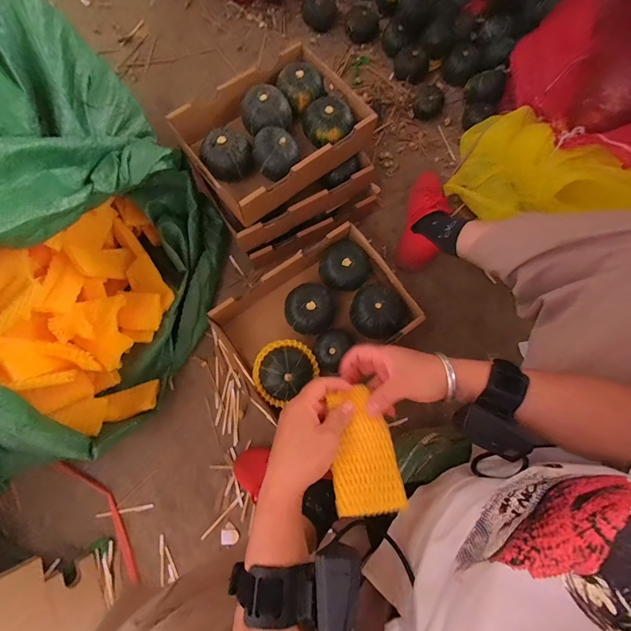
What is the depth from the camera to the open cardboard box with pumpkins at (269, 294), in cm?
55.7
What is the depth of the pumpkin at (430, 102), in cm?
79.4
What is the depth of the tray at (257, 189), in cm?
58.5
